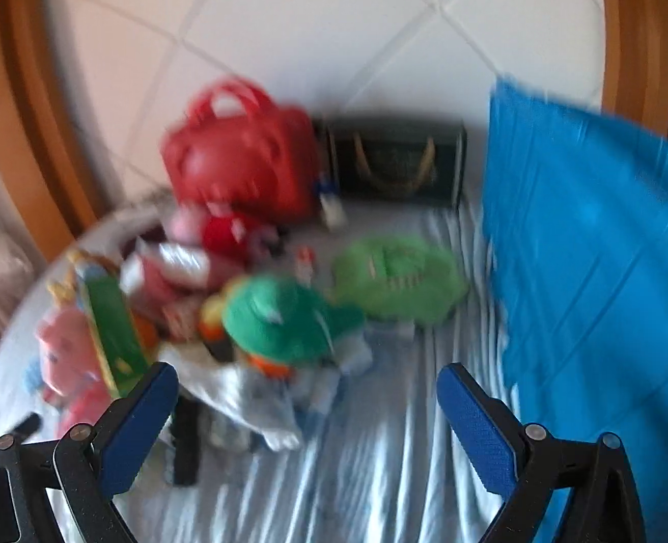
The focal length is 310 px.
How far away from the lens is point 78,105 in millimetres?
610

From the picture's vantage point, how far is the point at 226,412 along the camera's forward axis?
271 millimetres

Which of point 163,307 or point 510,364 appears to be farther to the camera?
point 163,307

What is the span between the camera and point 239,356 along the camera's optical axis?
0.333 metres

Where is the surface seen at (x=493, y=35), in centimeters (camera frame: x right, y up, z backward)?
(36.5, 51.3, -47.7)

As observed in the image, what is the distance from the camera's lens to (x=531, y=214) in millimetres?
242

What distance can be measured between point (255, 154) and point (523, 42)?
65.0 cm

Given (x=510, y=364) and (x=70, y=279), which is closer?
(x=510, y=364)

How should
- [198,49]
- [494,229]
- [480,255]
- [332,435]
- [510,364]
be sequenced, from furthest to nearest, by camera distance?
[198,49], [480,255], [494,229], [332,435], [510,364]

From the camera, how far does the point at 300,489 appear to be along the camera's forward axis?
26.8 cm

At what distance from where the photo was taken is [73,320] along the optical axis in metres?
0.300

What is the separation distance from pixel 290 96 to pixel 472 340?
619 mm

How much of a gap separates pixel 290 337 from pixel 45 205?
3.363ft

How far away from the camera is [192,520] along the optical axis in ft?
0.766

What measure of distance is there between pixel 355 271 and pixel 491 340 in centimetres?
22.4

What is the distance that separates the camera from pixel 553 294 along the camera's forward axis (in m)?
0.189

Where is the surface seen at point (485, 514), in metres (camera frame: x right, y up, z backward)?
(0.154, -0.234, -0.210)

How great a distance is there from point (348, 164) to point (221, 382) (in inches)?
18.79

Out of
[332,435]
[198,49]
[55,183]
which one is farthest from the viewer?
[55,183]

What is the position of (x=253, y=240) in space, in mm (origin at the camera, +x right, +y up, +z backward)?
(-134, 52, -511)

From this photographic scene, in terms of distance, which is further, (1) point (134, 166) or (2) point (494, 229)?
(1) point (134, 166)

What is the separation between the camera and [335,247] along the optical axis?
557mm

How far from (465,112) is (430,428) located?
0.654m
